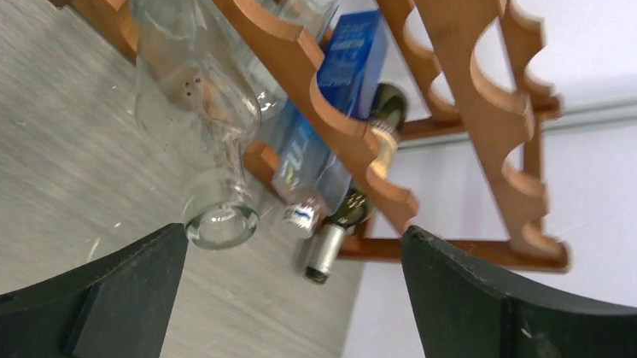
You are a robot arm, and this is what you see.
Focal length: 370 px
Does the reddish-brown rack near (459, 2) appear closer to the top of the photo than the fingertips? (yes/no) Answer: Yes
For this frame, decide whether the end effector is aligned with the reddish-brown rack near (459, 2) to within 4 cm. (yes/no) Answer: No
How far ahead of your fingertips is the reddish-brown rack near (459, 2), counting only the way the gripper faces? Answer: 10.2 cm
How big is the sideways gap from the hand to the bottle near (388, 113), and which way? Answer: Right: 12.9 cm
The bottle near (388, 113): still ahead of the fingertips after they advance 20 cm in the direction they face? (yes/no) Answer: Yes
